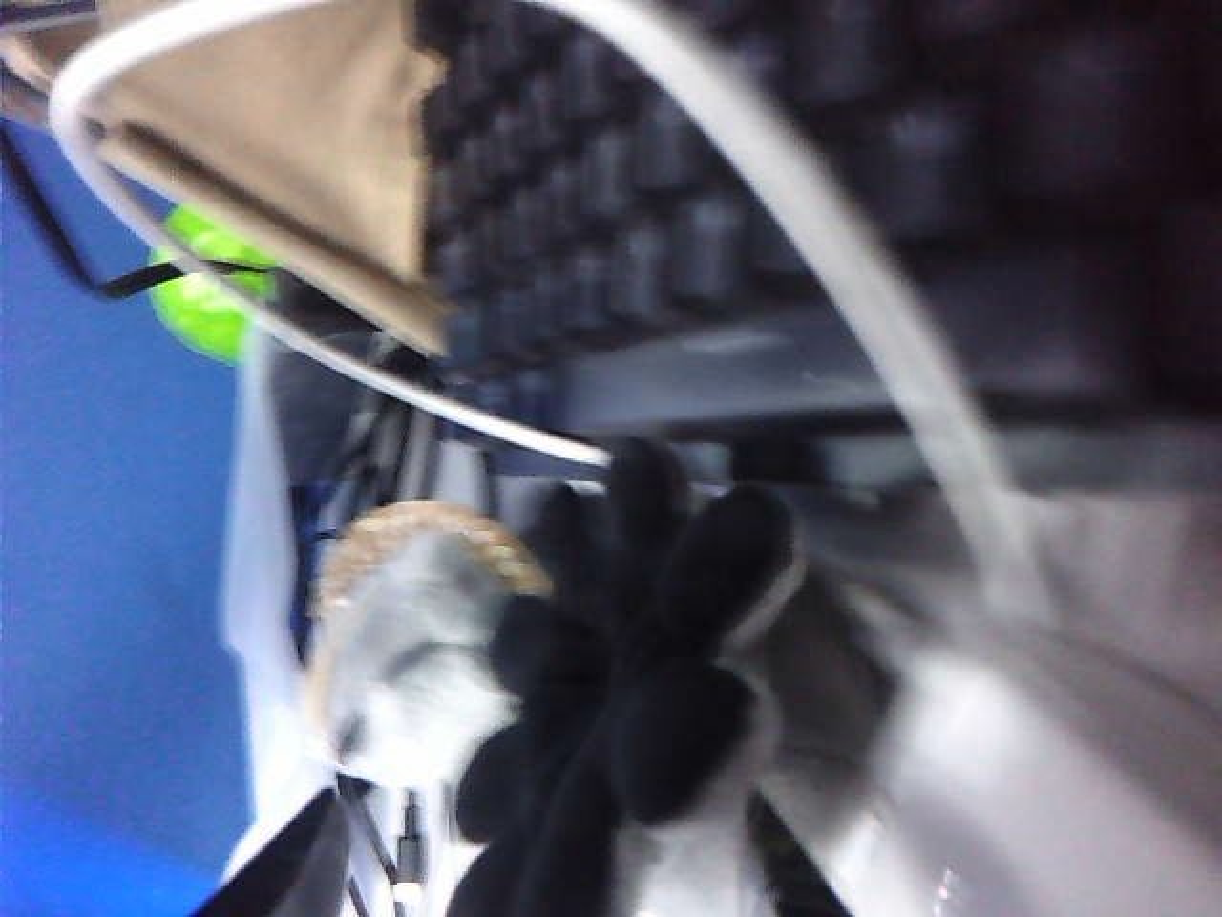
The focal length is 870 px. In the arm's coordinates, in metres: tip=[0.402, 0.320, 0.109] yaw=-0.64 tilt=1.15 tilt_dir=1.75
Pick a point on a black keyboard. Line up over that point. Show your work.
Black keyboard: pixel (1028, 144)
Where the gripper would land: (624, 783)
Offset right in the picture ≈ 0.042 m
Offset up in the picture ≈ 0.066 m
Picture right, in the arm's axes = (cos(yaw), sin(yaw)) = (cos(-0.64), sin(-0.64)) = (0.802, -0.597)
Picture up, in the arm's axes = (-sin(yaw), cos(yaw)) = (0.597, 0.802)
Move = offset right × picture right + offset up × picture up = 0.042 × (0.802, -0.597) + 0.066 × (0.597, 0.802) = (0.073, 0.028) m
Goal = tip + move = (0.402, 0.320) + (0.073, 0.028) = (0.475, 0.348) m
Length of the move = √(0.073² + 0.028²) = 0.078 m
Lined up to begin with (within 0.02 m)? 0.078 ≥ 0.02, so no
